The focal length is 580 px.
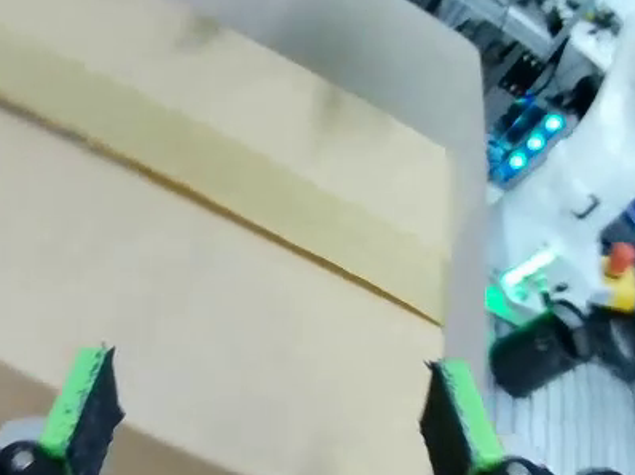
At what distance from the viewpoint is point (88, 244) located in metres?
0.212

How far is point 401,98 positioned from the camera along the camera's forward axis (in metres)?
0.592

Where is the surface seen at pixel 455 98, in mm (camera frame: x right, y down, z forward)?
(164, -161, 653)

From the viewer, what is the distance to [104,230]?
0.219 m

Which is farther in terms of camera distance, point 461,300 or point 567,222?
point 567,222

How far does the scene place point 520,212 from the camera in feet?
2.245

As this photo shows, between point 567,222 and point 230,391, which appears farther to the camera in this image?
point 567,222

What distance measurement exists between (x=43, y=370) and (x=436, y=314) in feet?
0.586

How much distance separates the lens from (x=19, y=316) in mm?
181

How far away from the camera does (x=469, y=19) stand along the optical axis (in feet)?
5.109

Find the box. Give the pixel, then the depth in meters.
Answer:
(128, 251), 0.220 meters

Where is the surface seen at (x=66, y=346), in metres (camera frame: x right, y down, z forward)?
(-0.086, 0.039, 0.185)

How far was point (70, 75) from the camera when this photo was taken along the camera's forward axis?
0.841 feet

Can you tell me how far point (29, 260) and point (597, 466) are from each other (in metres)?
0.716

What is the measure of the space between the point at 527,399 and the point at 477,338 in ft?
0.888

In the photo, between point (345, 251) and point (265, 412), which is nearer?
point (265, 412)

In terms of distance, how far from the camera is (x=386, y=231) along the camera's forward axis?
29.4 centimetres

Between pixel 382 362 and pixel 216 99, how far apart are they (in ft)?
0.518
